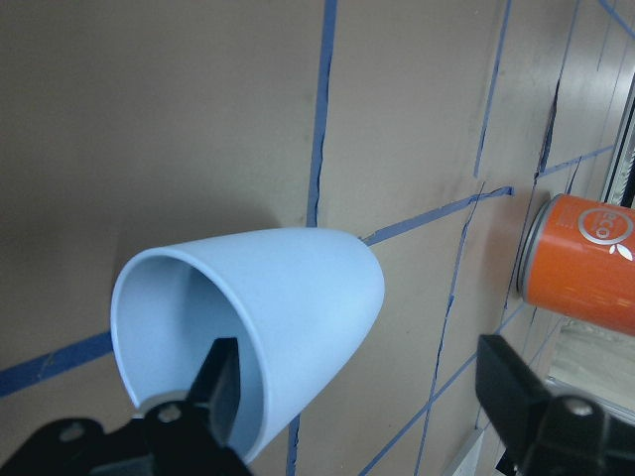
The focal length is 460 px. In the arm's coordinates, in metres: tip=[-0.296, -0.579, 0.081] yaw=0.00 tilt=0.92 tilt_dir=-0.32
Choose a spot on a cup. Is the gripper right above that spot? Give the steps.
Cup: at (294, 292)
Where the gripper would land: (329, 333)
Offset right in the image ≈ -0.008 m
Offset up in the image ≈ 0.018 m
Image right, in the arm's axes = (cos(yaw), sin(yaw)) = (cos(0.00), sin(0.00)) = (1.000, 0.000)
Image up, in the arm's axes = (-sin(yaw), cos(yaw)) = (0.000, 1.000)
Move = offset right × image right + offset up × image up = -0.008 × (1.000, 0.000) + 0.018 × (0.000, 1.000) = (-0.008, 0.018) m
New position = tip + move = (-0.296, -0.579) + (-0.008, 0.018) = (-0.304, -0.561) m
Distance to move = √((-0.008)² + 0.018²) = 0.01970 m
Lined up (within 0.02 m)? 0.01970 < 0.02, so yes
